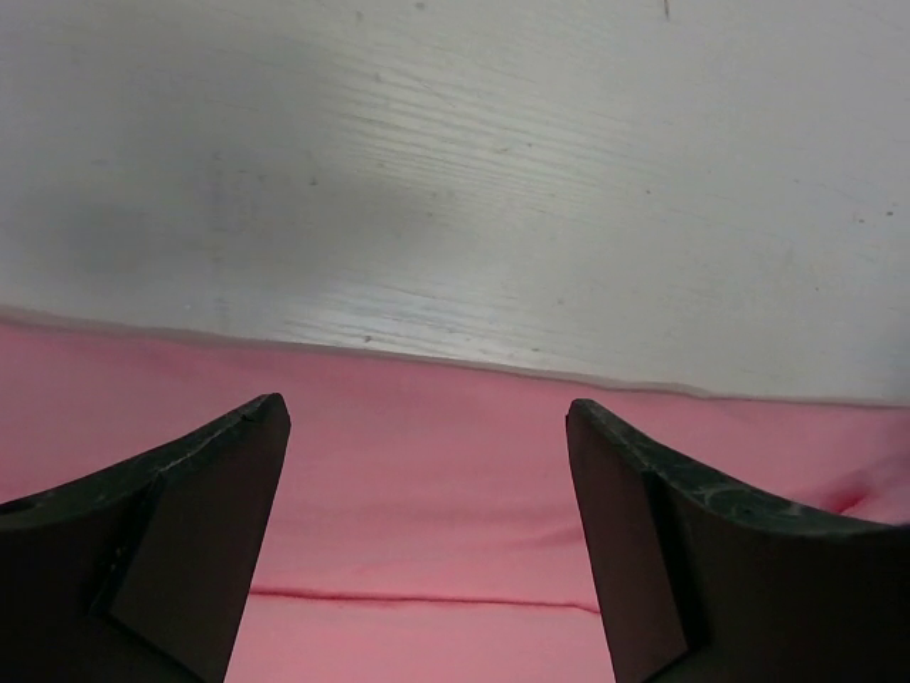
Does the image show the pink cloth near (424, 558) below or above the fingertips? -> below
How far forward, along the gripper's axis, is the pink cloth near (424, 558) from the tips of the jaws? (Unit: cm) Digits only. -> 0.9
